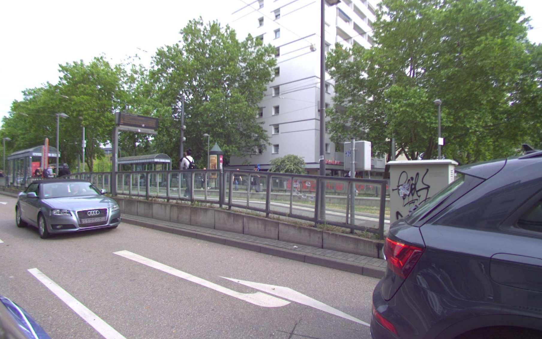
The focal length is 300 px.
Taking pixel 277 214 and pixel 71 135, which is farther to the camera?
pixel 71 135

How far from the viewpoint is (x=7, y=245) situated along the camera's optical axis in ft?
21.1

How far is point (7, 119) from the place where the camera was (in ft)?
220

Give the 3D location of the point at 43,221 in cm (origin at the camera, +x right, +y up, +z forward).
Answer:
(-545, -120, 705)

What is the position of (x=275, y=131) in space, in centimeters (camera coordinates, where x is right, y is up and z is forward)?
(75, 558, 4481)

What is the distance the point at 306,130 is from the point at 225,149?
11419mm

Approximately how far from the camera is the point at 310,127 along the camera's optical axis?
39.9 m

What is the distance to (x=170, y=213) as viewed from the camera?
8461mm

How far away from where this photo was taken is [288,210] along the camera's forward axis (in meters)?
7.30

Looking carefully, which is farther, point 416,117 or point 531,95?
point 531,95

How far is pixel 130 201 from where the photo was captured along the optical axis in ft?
32.9

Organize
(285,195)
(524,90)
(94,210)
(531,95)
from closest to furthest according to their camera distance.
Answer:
1. (94,210)
2. (285,195)
3. (524,90)
4. (531,95)

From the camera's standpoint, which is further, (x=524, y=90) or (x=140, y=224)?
(x=524, y=90)

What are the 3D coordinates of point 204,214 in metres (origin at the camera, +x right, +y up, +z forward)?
(-1.67, -1.09, 7.47)

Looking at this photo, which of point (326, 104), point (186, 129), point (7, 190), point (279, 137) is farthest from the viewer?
point (279, 137)

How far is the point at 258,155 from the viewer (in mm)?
46207

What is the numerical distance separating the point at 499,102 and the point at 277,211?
97.4ft

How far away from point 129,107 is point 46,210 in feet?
121

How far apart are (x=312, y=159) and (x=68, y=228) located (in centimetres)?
3413

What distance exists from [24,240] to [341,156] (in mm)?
41182

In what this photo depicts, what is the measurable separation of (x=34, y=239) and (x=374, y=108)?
3588cm

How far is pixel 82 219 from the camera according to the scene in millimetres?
7235

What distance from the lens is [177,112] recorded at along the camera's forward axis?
43.5m
